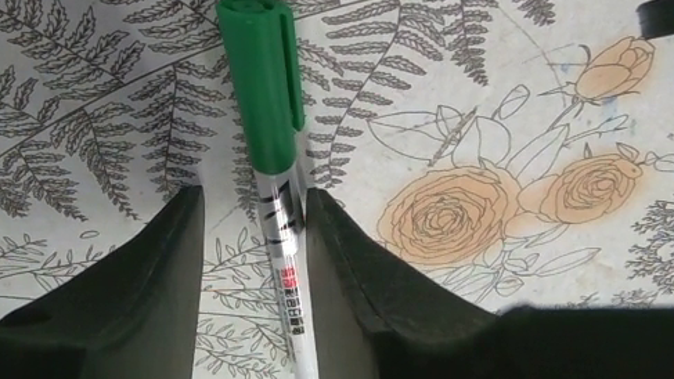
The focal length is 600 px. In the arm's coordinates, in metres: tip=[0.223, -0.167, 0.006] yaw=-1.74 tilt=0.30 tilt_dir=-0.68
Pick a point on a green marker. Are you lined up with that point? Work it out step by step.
Green marker: at (267, 143)
Going straight down, the gripper lands at: (257, 195)
Error right in the picture: about 0.002 m
Error up in the picture: about 0.021 m
Picture right, in the arm's axes = (cos(yaw), sin(yaw)) = (cos(-1.74), sin(-1.74)) = (-0.168, -0.986)
Picture up, in the arm's axes = (-sin(yaw), cos(yaw)) = (0.986, -0.168)
Move = error right * picture right + error up * picture up = 0.002 * (-0.168, -0.986) + 0.021 * (0.986, -0.168) = (0.020, -0.006) m
Goal = tip + move = (0.223, -0.167) + (0.020, -0.006) = (0.243, -0.173) m
Distance to move = sqrt(0.020^2 + (-0.006)^2) = 0.021 m
Lined up (within 0.02 m)? 0.021 >= 0.02, so no
